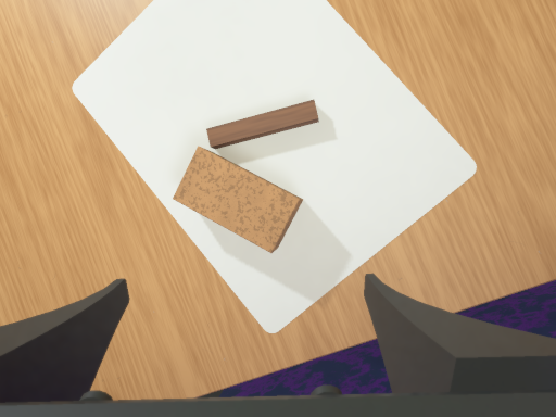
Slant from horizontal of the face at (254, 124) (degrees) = 0
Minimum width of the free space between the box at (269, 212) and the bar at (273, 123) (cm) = 0.4
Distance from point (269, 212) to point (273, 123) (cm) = 10.0
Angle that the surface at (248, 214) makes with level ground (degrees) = 0
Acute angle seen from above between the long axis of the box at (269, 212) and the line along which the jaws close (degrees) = 29
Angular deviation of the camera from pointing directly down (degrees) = 9
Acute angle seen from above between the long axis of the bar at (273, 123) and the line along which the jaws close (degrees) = 12
